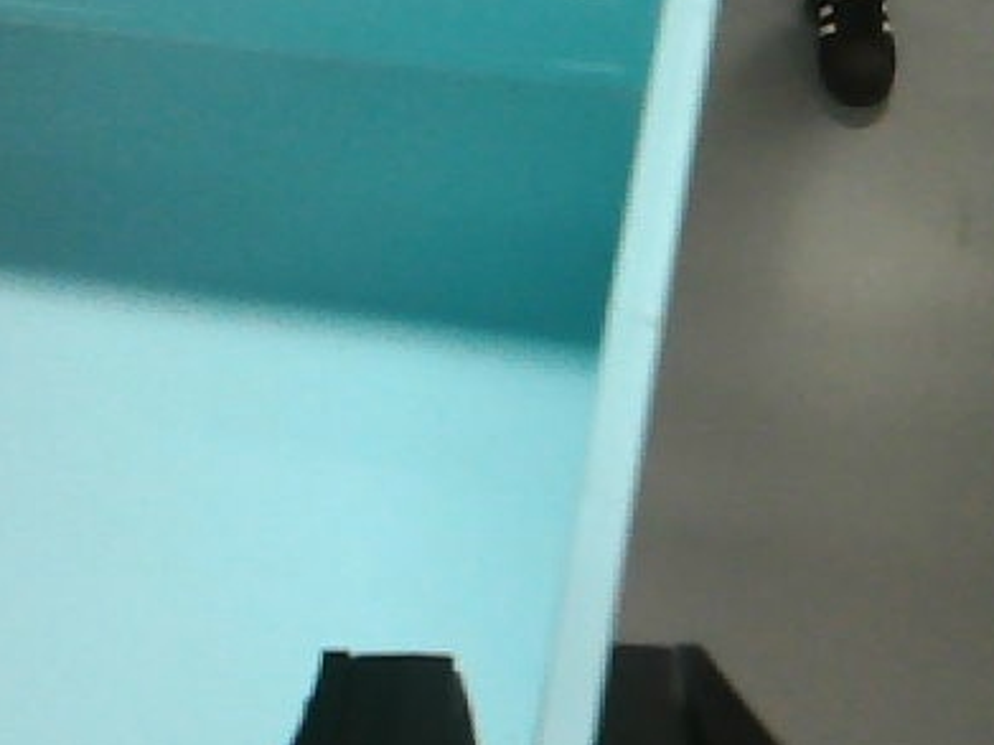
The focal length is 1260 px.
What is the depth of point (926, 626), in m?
1.220
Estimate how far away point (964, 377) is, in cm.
124.2
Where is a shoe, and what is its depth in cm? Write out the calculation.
Location: (855, 34)
Endpoints: (819, 52), (894, 39)
Size in pixels = √((894 - 819)² + (52 - 39)²) = 76 px
Real size ≈ 8.3 cm
Depth = focal length × real size / size in pixels = 1260 × 8.3 / 76 = 137.6 cm
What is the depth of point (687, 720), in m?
0.101
